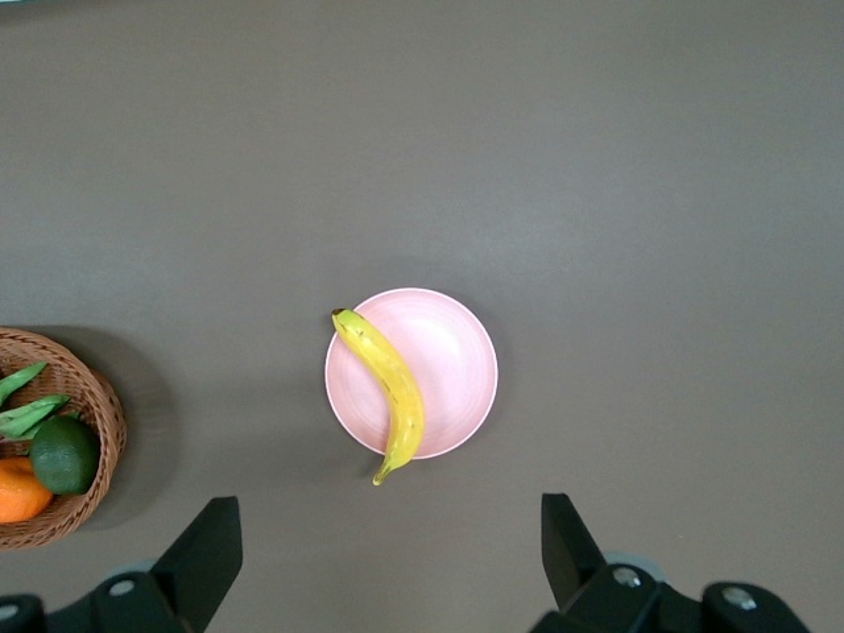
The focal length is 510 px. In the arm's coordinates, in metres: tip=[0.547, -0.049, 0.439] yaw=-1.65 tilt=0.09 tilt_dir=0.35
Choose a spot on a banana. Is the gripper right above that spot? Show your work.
Banana: pixel (367, 343)
Going straight down, the gripper lands at: (426, 355)
Gap right in the image ~ -0.063 m
Gap up in the image ~ 0.019 m
Image right, in the arm's axes = (cos(yaw), sin(yaw)) = (cos(-1.65), sin(-1.65)) = (-0.079, -0.997)
Image up, in the arm's axes = (-sin(yaw), cos(yaw)) = (0.997, -0.079)
Move = gap right * image right + gap up * image up = -0.063 * (-0.079, -0.997) + 0.019 * (0.997, -0.079) = (0.024, 0.061) m
New position = tip + move = (0.547, -0.049) + (0.024, 0.061) = (0.571, 0.012) m
Distance to move = sqrt(0.024**2 + 0.061**2) = 0.066 m
Lined up (within 0.02 m)? 0.066 >= 0.02, so no
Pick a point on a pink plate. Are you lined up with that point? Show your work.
Pink plate: pixel (446, 348)
Going straight down, the gripper lands at: (426, 355)
Gap right in the image ~ 0.023 m
Gap up in the image ~ 0.009 m
Image right, in the arm's axes = (cos(yaw), sin(yaw)) = (cos(-1.65), sin(-1.65)) = (-0.079, -0.997)
Image up, in the arm's axes = (-sin(yaw), cos(yaw)) = (0.997, -0.079)
Move = gap right * image right + gap up * image up = 0.023 * (-0.079, -0.997) + 0.009 * (0.997, -0.079) = (0.007, -0.024) m
New position = tip + move = (0.547, -0.049) + (0.007, -0.024) = (0.554, -0.073) m
Distance to move = sqrt(0.007**2 + (-0.024)**2) = 0.025 m
Lined up (within 0.02 m)? 0.025 >= 0.02, so no
